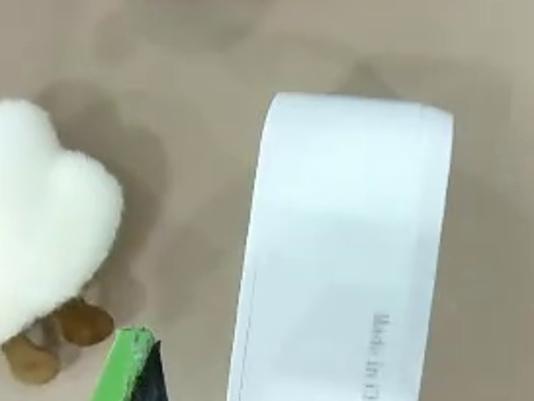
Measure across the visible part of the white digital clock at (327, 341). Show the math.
Actual span ≈ 4.6 cm
Edges: (236, 329), (424, 354)
Span in pixels = sqrt((424 - 236)^2 + (354 - 329)^2) = 190 px
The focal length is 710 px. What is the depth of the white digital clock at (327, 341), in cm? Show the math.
Distance from the camera = focal length * actual span / span in pixels = 710 * 4.6 / 190 = 17.2 cm
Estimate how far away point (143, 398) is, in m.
0.12
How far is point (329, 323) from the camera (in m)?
0.17
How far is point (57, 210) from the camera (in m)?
0.21
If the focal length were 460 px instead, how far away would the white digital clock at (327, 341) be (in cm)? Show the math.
Distance from the camera = focal length * actual span / span in pixels = 460 * 4.6 / 190 = 11.1 cm
